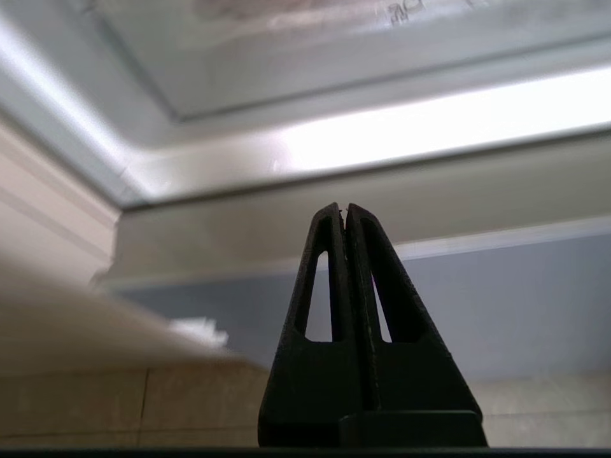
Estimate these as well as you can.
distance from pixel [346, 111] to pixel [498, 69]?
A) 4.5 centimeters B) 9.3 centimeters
B
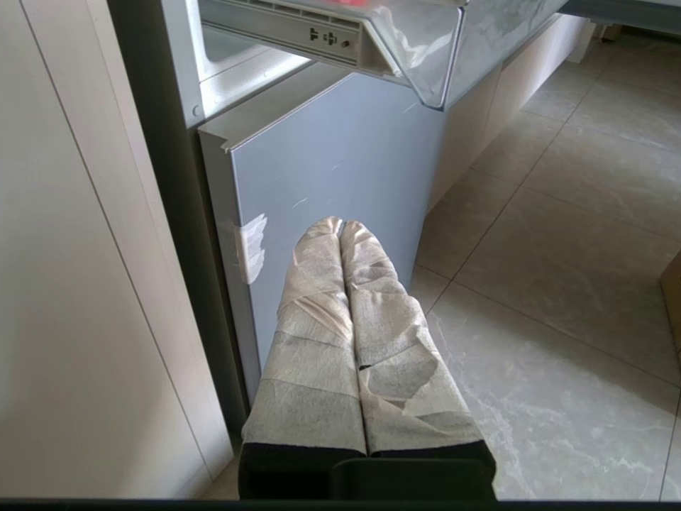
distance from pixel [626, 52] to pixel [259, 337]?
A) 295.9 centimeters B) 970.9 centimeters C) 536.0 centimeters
A
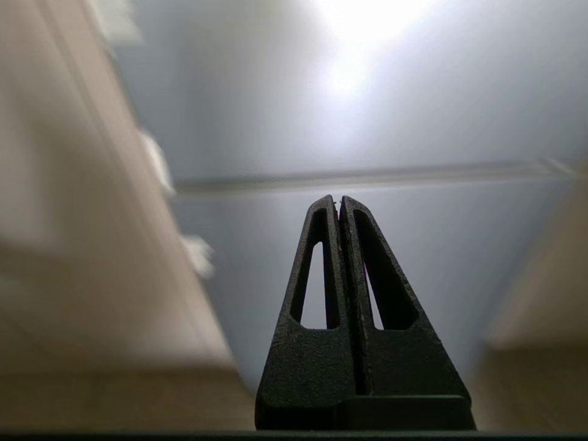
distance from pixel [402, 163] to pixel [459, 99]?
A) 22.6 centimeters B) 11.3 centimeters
B
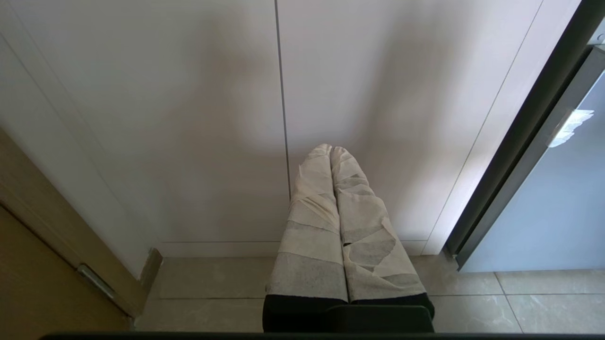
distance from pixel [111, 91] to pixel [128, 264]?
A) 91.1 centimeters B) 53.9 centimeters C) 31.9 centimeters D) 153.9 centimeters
B
